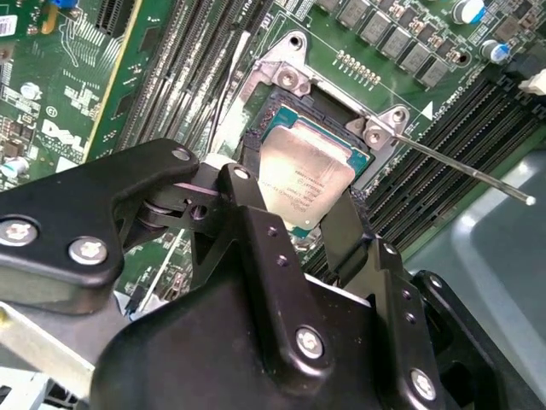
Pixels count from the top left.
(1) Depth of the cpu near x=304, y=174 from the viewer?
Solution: 147 mm
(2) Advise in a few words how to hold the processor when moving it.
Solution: By its edges, avoiding the contacts.
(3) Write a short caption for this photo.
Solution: Robot gripper working over a computer motherboard
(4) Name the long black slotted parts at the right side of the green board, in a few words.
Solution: Memory slots
